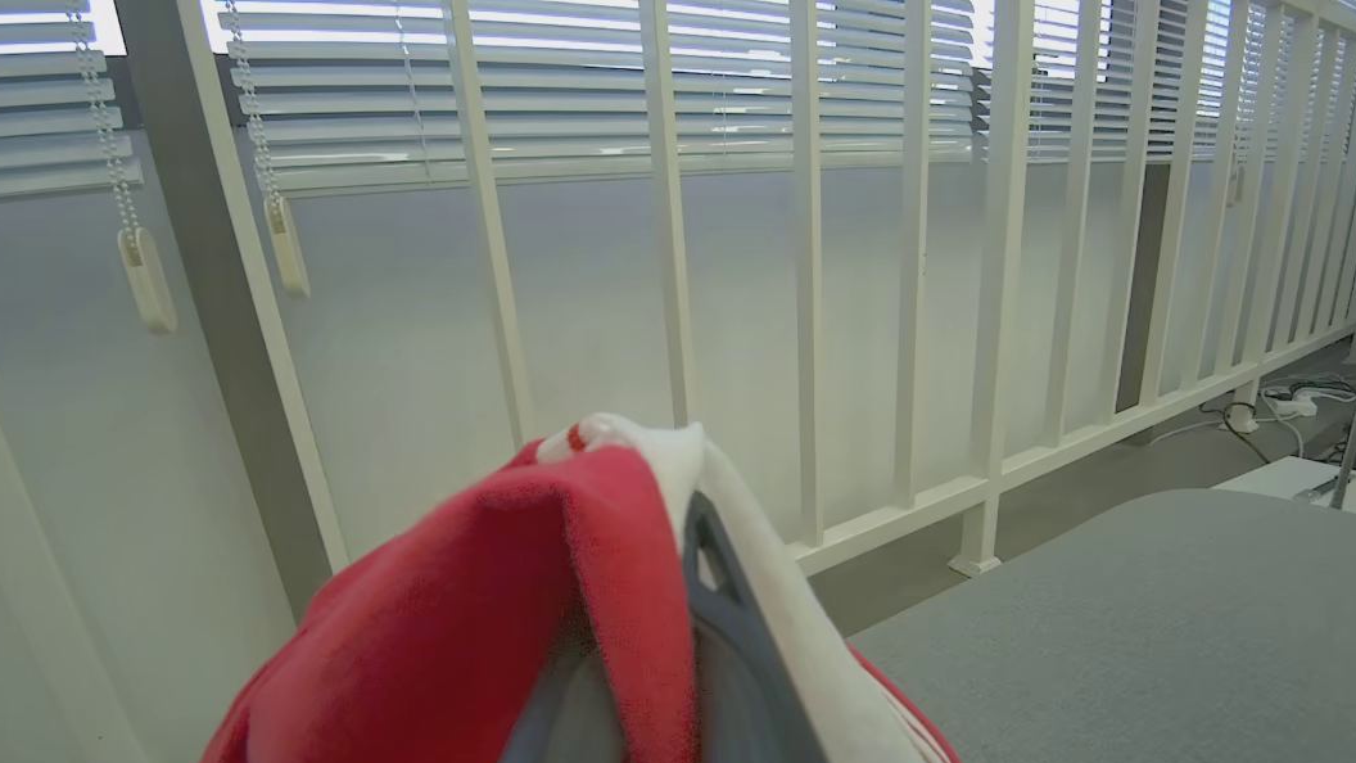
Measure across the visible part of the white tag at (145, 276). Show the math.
Actual size ≈ 8.1 cm
Endpoints: (133, 236), (163, 333)
Size in the image = √((163 − 133)² + (333 − 236)²) = 102 px
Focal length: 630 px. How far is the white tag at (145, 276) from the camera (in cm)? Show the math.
Distance = focal length × actual size ÷ size in the image = 630 × 8.1 ÷ 102 = 50.0 cm
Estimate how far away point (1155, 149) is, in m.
1.110
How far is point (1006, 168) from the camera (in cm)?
87.1
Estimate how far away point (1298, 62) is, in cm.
116.2
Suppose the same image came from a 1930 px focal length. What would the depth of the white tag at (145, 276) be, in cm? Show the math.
Distance = focal length × actual size ÷ size in the image = 1930 × 8.1 ÷ 102 = 153.3 cm
